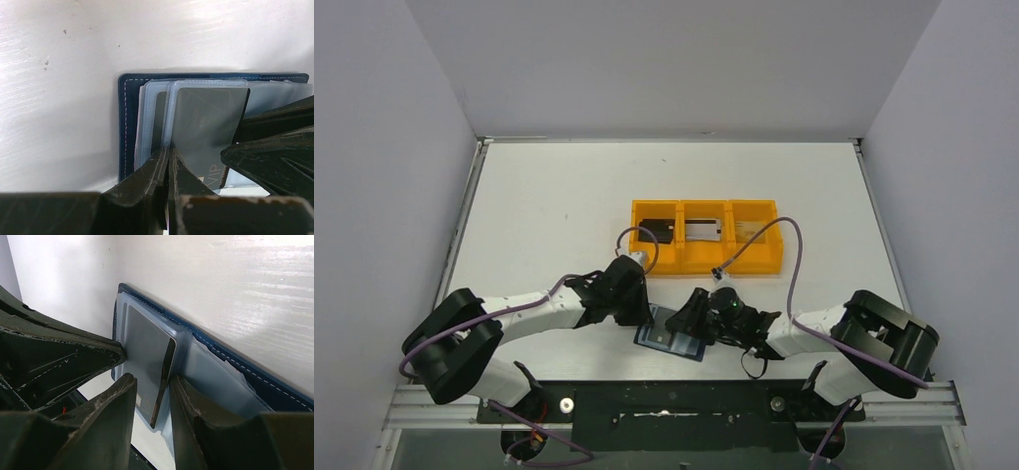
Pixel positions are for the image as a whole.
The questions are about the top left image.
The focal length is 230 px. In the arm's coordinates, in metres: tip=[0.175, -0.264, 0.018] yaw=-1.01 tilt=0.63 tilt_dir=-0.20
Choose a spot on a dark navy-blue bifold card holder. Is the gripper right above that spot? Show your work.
Dark navy-blue bifold card holder: pixel (127, 129)
Where the gripper would land: (160, 142)
Gap right in the image: about -0.023 m
Gap up in the image: about 0.017 m
Image right, in the arm's axes = (cos(yaw), sin(yaw)) = (cos(-1.01), sin(-1.01)) = (0.532, -0.847)
Image up, in the arm's axes = (-sin(yaw), cos(yaw)) = (0.847, 0.532)
Move = gap right * image right + gap up * image up = -0.023 * (0.532, -0.847) + 0.017 * (0.847, 0.532) = (0.002, 0.029) m
Goal = tip + move = (0.175, -0.264) + (0.002, 0.029) = (0.177, -0.235) m
Length of the move = sqrt(0.002^2 + 0.029^2) = 0.029 m
Lined up (within 0.02 m)? 0.029 >= 0.02, so no
